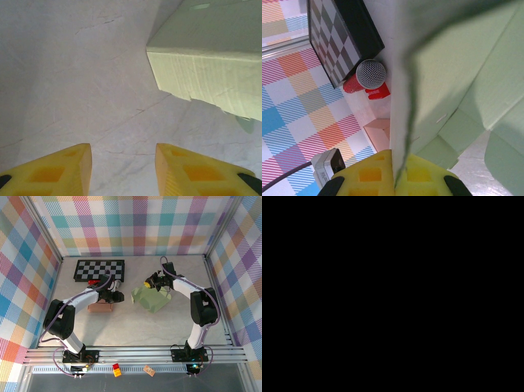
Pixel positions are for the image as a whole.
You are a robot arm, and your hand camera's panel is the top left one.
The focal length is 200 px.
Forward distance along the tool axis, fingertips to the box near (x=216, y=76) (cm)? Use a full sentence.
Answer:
The forward offset of the box near (x=216, y=76) from the gripper's fingertips along the tool axis is 3.9 centimeters.
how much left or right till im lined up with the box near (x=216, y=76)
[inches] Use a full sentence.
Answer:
Laterally, the box near (x=216, y=76) lies away from the gripper tips by 2.2 inches right.
